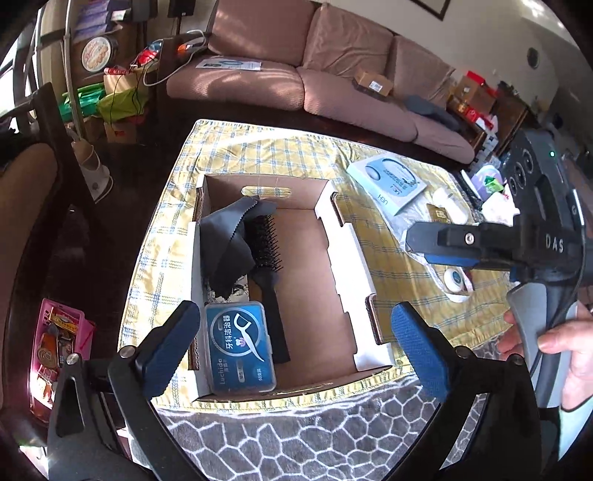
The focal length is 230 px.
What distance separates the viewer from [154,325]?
20.0 cm

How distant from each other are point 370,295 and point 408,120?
1.153m

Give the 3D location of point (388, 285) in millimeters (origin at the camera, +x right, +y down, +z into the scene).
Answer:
(134, 67, 303)

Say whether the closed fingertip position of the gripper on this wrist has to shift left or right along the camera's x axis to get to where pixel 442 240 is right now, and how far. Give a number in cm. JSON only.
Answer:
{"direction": "right", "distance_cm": 8.2}

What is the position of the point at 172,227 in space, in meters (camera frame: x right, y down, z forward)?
(-0.163, -0.015, 0.274)

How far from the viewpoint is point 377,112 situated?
93.0 centimetres

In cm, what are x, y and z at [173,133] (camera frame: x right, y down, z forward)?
(-58.7, -51.0, 90.8)

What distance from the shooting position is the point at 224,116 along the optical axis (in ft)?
2.808

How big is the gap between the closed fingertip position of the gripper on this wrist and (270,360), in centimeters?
9.7

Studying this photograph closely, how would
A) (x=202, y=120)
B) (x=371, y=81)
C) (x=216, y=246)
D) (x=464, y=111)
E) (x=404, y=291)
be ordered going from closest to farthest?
(x=216, y=246)
(x=404, y=291)
(x=202, y=120)
(x=371, y=81)
(x=464, y=111)

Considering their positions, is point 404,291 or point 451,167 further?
point 451,167

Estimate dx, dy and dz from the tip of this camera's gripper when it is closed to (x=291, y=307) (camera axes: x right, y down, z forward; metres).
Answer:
(-0.004, 0.044, 0.125)

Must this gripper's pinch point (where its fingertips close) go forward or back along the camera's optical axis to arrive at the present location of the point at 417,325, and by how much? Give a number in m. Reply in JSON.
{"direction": "back", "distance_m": 0.046}

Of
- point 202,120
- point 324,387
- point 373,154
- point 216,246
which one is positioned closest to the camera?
point 324,387

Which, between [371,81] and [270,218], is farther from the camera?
[371,81]

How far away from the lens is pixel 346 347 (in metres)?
0.238

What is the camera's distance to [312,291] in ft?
0.894

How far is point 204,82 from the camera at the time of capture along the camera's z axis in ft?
2.373

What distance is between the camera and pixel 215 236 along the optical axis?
237mm

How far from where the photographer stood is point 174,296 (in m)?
0.227

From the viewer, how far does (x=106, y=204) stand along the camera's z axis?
70.5 cm

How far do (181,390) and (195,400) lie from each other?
0.064 meters

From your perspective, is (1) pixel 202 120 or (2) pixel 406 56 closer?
(1) pixel 202 120

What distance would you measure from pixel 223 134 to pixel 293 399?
19.02 inches

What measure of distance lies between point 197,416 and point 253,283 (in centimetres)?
16.8

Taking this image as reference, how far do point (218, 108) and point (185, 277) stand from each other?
0.897 metres

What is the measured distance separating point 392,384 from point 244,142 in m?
0.490
